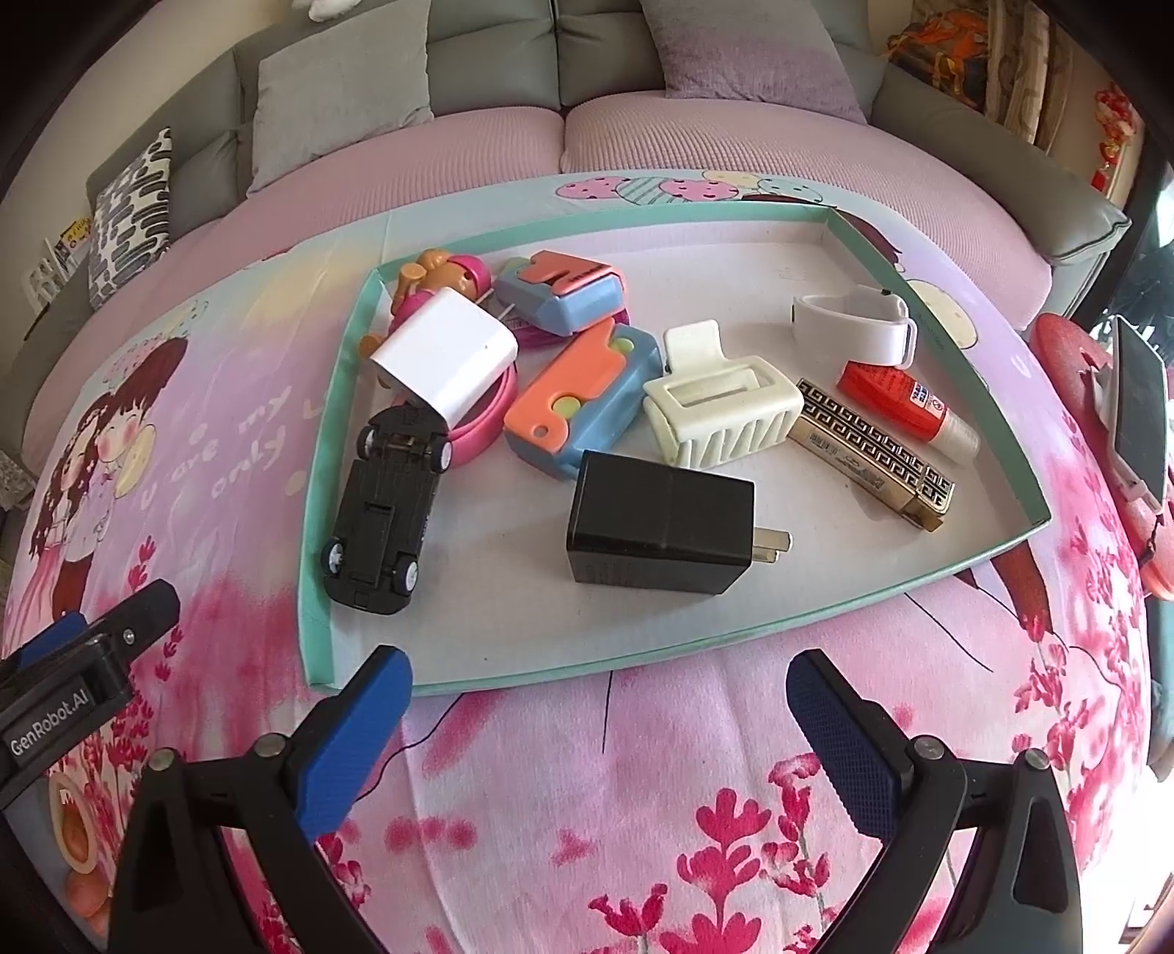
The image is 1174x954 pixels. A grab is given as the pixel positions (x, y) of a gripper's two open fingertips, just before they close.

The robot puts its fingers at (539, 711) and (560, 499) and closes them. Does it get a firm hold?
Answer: No

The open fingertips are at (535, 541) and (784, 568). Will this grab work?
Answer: Yes

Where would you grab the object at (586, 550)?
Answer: [[646, 652], [651, 451]]

